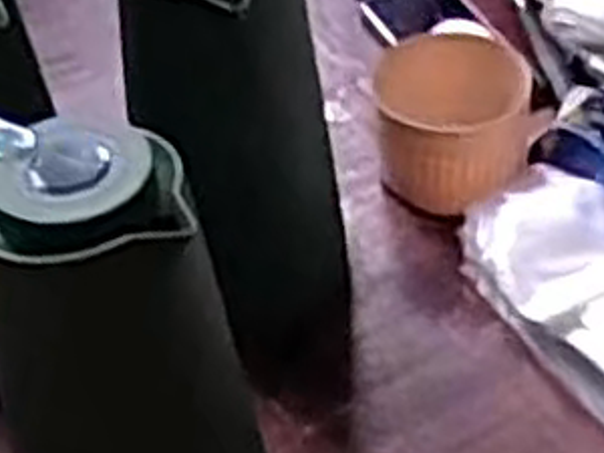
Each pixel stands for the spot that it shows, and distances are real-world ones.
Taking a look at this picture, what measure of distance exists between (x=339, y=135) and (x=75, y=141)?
0.43 meters

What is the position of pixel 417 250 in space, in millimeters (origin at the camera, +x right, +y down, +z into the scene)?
(77, 16, 945)

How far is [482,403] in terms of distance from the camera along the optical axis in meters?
0.85

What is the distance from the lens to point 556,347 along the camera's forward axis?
0.85 m

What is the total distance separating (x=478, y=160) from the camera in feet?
3.08

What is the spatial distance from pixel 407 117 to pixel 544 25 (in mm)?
225

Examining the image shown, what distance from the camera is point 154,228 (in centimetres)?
63.9

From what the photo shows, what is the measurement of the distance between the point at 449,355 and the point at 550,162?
16.8 centimetres

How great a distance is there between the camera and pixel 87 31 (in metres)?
1.14

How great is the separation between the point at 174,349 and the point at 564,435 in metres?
0.23

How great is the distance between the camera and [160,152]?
66.1cm

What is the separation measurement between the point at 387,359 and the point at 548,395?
0.342 feet

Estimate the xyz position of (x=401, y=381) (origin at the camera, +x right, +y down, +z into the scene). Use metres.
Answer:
(0.061, 0.095, 0.868)

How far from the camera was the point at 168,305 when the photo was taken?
2.525 ft

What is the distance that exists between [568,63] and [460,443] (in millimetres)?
374

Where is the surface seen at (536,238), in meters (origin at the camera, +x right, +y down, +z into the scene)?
(0.148, 0.008, 0.898)

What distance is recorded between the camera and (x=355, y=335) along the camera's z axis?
0.93 meters

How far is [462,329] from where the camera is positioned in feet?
2.93
